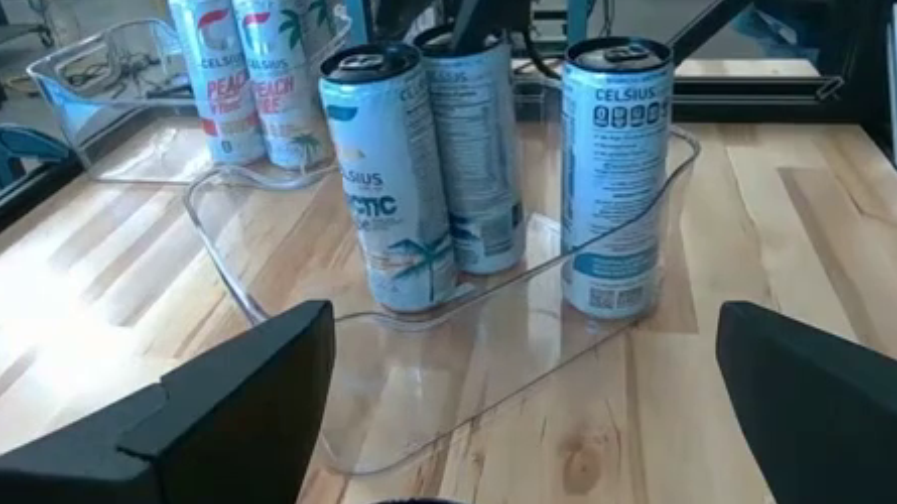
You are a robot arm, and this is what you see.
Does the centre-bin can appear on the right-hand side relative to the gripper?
yes

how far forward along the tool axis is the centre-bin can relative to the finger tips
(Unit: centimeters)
23.6 cm

